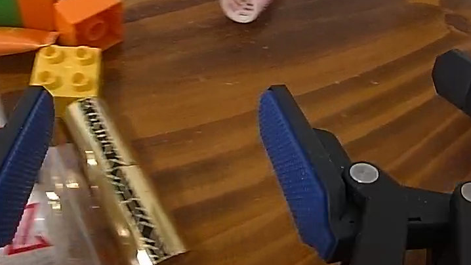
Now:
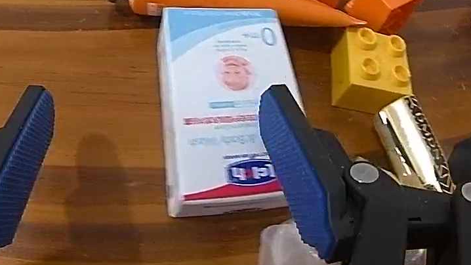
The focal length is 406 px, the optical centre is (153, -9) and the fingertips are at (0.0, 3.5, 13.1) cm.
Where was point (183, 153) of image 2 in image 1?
out of view
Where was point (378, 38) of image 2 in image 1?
[63, 51]
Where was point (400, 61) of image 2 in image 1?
[87, 68]
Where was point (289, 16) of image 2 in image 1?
out of view
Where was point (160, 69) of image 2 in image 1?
out of view
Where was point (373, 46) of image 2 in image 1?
[58, 59]
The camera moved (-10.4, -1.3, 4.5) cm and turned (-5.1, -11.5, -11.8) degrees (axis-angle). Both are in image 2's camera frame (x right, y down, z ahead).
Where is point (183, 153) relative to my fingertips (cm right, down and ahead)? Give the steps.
Match in image 1: out of view, so can't triangulate
Depth by eye ≈ 11.3 cm
Right of the camera ≈ 0.9 cm
Down from the camera ≈ 4.8 cm
Offset = (right, down, depth) − fingertips = (0.9, 4.8, 11.3) − (0.0, 3.5, 13.1) = (0.9, 1.3, -1.8) cm
Between the fingers? yes
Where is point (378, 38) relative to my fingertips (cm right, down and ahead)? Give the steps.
Match in image 1: (63, 51)
Lens distortion: too large to triangulate
Depth by eye ≈ 15.6 cm
Right of the camera ≈ 9.8 cm
Down from the camera ≈ 2.0 cm
Offset = (right, down, depth) − fingertips = (9.8, 2.0, 15.6) − (0.0, 3.5, 13.1) = (9.8, -1.5, 2.5) cm
Between the fingers? no
